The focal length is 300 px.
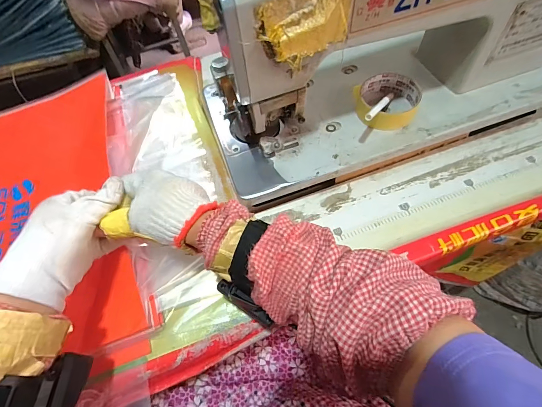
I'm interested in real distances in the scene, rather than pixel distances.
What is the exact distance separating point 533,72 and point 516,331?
959 millimetres

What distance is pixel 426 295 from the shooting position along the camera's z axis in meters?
0.21

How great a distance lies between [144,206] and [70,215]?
6.5 cm

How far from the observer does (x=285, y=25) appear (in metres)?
0.28

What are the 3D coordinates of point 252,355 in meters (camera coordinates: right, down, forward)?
(-0.030, 0.249, 0.482)

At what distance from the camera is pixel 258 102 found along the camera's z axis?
0.36 meters

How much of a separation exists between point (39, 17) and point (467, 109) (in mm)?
1615

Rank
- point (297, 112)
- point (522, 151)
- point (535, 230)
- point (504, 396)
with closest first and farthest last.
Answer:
point (504, 396) → point (297, 112) → point (522, 151) → point (535, 230)

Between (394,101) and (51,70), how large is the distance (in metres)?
1.61

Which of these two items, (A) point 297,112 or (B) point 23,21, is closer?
(A) point 297,112

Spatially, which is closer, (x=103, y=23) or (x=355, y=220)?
(x=355, y=220)

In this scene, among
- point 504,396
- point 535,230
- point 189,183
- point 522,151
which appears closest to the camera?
point 504,396

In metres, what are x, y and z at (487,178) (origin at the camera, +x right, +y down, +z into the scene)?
(0.307, -0.035, 0.438)

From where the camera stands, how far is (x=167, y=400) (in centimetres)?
39.1

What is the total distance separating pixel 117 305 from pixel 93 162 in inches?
9.45

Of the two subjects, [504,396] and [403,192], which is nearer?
[504,396]

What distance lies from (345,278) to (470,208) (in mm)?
291

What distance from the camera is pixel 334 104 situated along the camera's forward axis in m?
0.46

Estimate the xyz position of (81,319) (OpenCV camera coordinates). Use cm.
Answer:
(-21.4, 13.1, 32.7)

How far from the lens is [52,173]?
44.5 centimetres

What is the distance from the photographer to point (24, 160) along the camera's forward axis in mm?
448

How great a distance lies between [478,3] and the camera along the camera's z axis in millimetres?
336

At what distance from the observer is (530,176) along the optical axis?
0.43 meters
